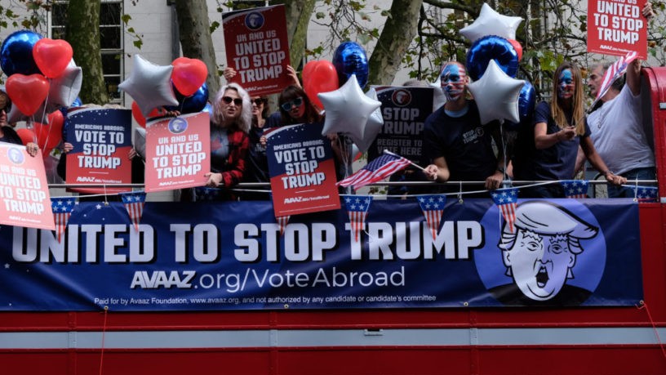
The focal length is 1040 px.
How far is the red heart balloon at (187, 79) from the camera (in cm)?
791.0
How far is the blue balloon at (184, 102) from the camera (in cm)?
812.5
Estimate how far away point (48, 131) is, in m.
8.266
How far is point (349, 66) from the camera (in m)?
7.875
